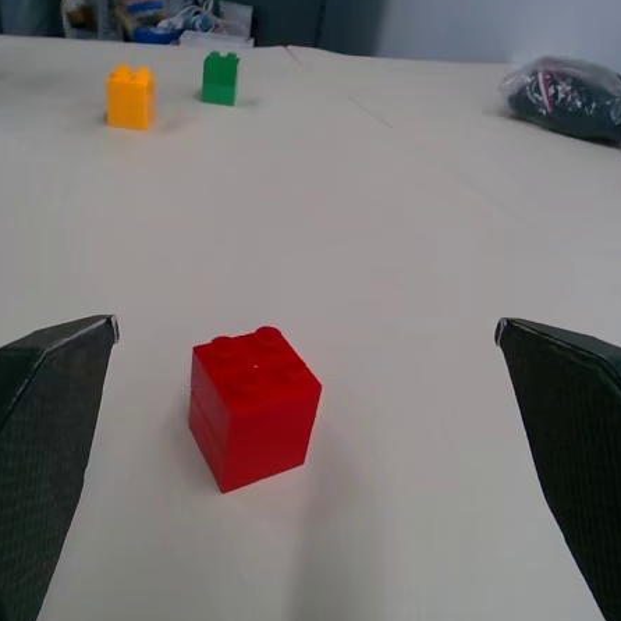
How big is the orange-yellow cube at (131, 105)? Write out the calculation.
Real size ≈ 4.3 cm
Edge pixels: (131, 68), (131, 127)
Apparent size = 127 − 68 = 59 px
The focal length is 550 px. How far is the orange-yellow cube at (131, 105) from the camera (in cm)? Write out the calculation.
Depth = focal length × real size / apparent size = 550 × 4.3 / 59 = 40.1 cm
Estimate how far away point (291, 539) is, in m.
0.16
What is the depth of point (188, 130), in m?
0.44
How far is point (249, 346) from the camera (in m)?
0.18
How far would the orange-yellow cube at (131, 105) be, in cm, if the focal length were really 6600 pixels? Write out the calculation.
Depth = focal length × real size / apparent size = 6600 × 4.3 / 59 = 481.0 cm
